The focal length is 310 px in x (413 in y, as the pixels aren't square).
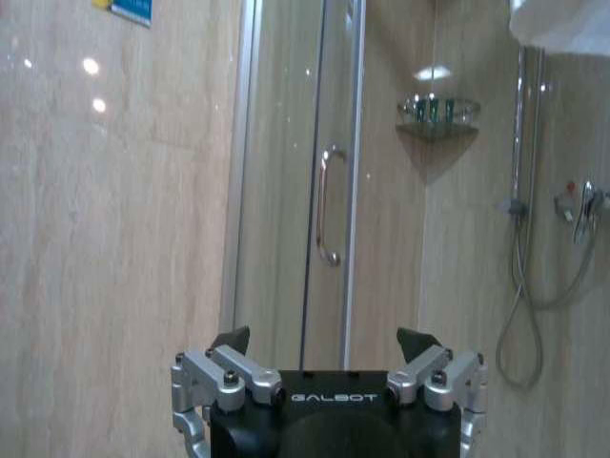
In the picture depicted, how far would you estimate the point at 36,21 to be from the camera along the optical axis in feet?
2.17

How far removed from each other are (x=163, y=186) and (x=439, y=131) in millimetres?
1022

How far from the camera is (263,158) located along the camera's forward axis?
34.24 inches

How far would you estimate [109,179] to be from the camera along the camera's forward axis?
72.8 cm

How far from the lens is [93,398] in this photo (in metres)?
0.72

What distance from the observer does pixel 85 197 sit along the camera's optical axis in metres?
0.70

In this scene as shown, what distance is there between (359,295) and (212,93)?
27.91 inches

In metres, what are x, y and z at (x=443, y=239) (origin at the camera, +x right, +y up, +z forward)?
(0.537, -0.023, 1.251)

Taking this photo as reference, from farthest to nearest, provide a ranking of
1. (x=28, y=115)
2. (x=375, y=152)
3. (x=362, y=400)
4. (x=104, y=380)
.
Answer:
(x=375, y=152) > (x=104, y=380) > (x=28, y=115) > (x=362, y=400)

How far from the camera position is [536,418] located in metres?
0.93

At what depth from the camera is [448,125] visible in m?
1.20

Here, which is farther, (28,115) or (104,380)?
(104,380)

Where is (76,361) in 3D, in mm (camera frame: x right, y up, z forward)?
(-534, -221, 703)

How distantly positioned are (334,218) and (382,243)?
71.9cm

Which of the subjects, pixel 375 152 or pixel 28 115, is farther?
pixel 375 152

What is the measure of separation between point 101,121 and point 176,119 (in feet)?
0.55

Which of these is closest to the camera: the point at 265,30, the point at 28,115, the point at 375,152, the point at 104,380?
the point at 28,115

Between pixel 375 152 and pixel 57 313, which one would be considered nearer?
pixel 57 313

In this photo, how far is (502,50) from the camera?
43.54 inches

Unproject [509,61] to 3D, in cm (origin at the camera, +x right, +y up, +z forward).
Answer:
(69.5, 44.6, 108.4)

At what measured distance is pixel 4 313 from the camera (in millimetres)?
638

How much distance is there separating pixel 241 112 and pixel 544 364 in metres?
1.05

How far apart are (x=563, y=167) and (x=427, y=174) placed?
0.48 metres
